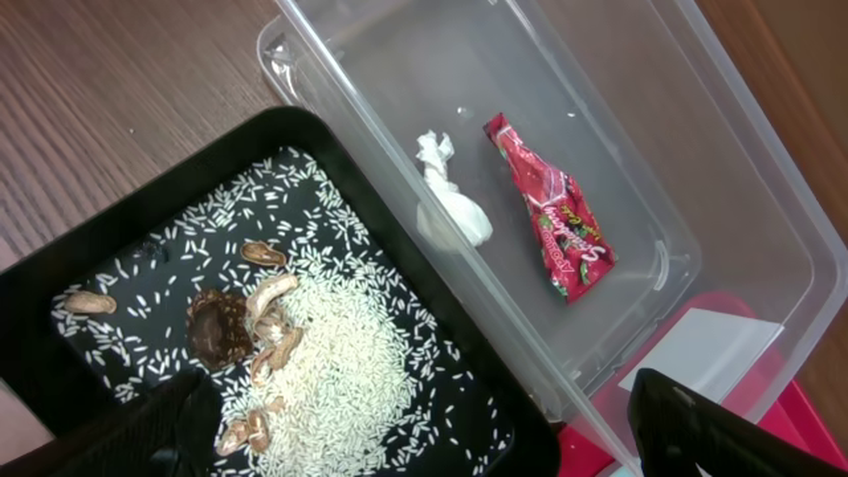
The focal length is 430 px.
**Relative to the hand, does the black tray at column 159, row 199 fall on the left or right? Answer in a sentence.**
The answer is left.

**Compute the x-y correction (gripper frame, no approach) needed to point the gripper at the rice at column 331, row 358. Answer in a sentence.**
It's 2.2in left and 4.2in down in the gripper's frame.

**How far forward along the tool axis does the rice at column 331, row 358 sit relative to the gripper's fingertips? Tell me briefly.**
Approximately 5.1in.

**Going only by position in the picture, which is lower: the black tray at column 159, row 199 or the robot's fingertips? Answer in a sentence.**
In the picture, the robot's fingertips appear lower than the black tray at column 159, row 199.

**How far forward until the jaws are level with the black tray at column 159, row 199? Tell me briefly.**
Something like 5.4in.

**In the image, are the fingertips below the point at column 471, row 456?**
No.

